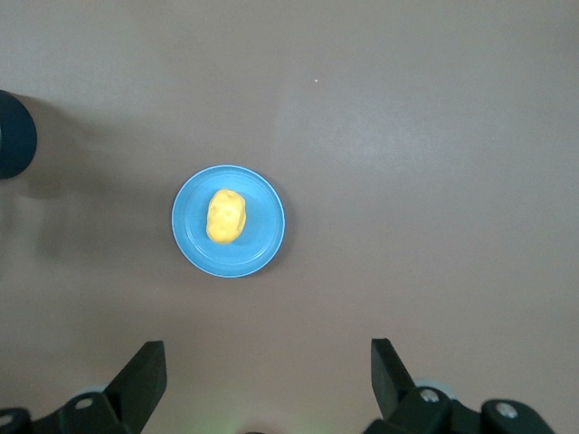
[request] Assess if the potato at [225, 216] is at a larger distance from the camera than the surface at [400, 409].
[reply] Yes
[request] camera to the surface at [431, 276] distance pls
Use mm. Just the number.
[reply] 629
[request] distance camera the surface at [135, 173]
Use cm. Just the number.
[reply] 62.7
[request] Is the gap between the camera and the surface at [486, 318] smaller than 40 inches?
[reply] Yes
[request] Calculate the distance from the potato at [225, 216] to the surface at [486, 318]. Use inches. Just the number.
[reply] 19.9
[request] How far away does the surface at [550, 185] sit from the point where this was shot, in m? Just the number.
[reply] 0.594
